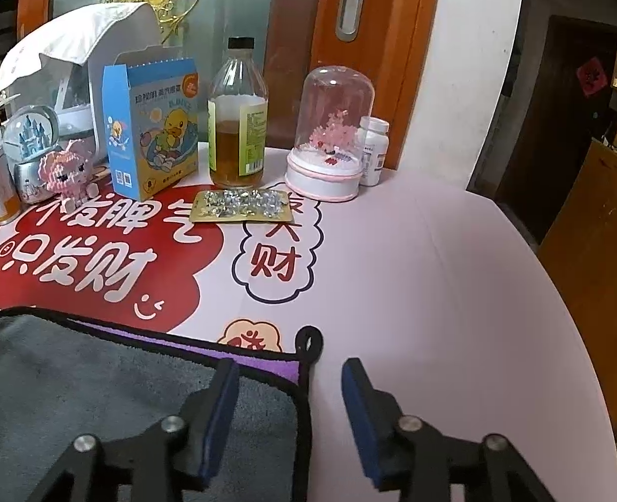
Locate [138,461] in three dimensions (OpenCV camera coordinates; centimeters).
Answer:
(-4.2, 5.1, 5.3)

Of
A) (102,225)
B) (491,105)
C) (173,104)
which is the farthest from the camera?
(491,105)

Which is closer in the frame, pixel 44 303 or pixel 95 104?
pixel 44 303

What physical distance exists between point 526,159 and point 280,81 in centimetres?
281.4

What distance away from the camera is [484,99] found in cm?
44.5

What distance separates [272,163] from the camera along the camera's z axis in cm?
47.1

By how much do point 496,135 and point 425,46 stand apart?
8.994ft

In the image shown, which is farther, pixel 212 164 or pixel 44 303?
pixel 212 164

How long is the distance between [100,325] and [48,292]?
0.090 metres

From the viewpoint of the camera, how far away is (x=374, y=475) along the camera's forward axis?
0.064 metres

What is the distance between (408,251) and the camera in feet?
1.114

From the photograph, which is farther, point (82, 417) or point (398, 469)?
point (82, 417)

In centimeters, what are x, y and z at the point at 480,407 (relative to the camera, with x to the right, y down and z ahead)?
(14.2, 12.1, 19.2)

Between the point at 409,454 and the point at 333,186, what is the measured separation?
34.7 centimetres

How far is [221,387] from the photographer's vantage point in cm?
8.9

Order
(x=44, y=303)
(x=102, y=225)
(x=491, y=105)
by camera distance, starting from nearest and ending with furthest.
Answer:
1. (x=44, y=303)
2. (x=102, y=225)
3. (x=491, y=105)

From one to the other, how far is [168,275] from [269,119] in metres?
0.425

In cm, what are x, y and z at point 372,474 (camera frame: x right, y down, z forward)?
(1.9, 6.0, 6.6)

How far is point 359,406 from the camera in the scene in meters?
0.089

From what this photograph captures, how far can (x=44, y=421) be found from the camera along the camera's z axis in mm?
121

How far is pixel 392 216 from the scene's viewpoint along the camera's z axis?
15.67 inches

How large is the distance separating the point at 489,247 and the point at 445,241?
0.084 meters

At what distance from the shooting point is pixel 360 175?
40.1cm
